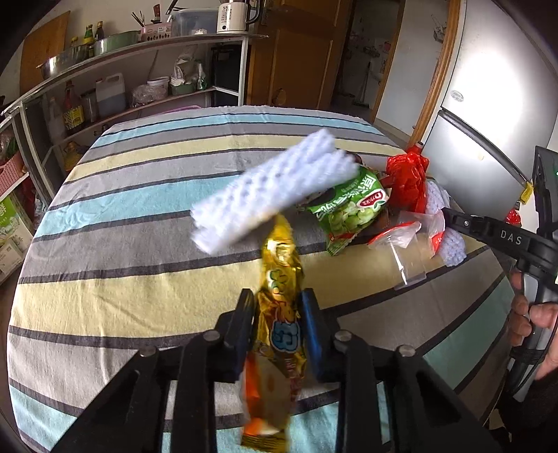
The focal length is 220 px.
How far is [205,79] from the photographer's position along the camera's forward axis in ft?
3.031

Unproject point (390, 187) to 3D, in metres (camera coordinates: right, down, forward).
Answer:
(0.110, -0.051, 0.182)

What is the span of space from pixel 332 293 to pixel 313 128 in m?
0.298

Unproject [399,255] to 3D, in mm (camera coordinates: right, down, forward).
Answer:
(108, 14, 165)

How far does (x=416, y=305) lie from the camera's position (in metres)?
0.135

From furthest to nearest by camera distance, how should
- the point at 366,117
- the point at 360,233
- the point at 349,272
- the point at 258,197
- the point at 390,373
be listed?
the point at 366,117
the point at 360,233
the point at 349,272
the point at 258,197
the point at 390,373

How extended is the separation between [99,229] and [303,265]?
0.178m

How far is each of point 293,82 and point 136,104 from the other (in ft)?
3.129

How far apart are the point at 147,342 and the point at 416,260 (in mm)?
216

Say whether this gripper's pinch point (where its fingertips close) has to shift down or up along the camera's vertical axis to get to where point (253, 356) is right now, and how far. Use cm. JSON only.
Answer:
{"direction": "down", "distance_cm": 1.9}

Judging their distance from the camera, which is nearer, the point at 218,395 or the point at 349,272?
the point at 218,395

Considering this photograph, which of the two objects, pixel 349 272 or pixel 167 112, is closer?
pixel 349 272

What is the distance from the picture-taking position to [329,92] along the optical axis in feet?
4.463

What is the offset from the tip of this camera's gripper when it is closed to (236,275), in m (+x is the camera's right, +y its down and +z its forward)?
(-0.025, -0.012, 0.006)

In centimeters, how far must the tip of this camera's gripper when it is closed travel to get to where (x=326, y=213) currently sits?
6.3

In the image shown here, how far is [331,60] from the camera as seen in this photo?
111.2 cm

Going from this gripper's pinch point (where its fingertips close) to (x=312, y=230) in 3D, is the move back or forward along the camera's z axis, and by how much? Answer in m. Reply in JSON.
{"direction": "forward", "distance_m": 0.040}

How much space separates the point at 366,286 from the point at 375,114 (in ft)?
9.193

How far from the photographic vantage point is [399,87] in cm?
166.5

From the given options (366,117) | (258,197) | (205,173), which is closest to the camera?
(258,197)

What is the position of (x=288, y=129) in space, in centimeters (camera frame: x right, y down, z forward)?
(2.0, -17.3, 30.7)

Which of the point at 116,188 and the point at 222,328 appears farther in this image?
the point at 116,188

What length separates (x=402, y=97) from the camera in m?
1.712

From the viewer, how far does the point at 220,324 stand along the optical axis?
3.43 inches

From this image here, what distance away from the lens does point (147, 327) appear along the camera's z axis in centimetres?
10.4

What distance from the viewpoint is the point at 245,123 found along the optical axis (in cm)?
30.8

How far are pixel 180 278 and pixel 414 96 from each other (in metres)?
2.681
